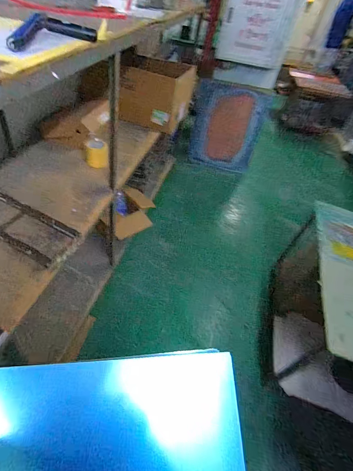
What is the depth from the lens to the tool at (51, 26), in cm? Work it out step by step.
Edge pixels: (6, 41), (96, 30)
Actual size parallel to the image plane ≈ 21.6 cm
Size in the image = √((96 - 6)² + (41 - 30)²) = 91 px
Focal length ≈ 260 px
Distance from the camera = focal length · actual size / size in the image = 260 · 21.6 / 91 = 61.7 cm
